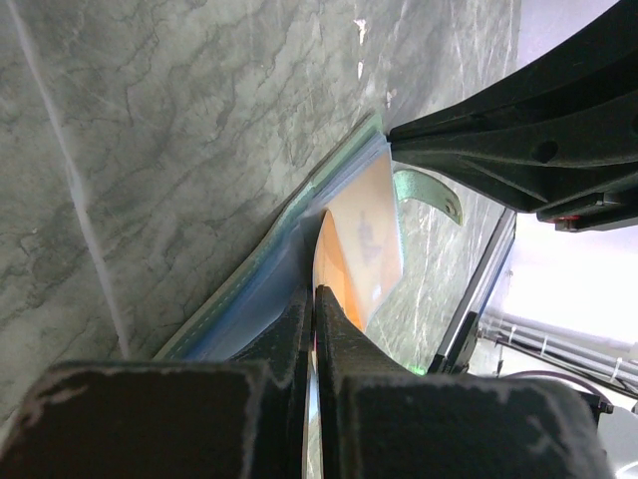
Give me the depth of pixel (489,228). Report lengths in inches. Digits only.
18.3

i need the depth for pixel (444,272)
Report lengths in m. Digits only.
0.351

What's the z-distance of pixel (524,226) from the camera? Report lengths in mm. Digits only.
592

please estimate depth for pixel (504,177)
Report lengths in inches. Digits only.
7.0

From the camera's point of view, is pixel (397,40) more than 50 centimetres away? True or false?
False

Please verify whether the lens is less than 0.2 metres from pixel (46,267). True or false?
True

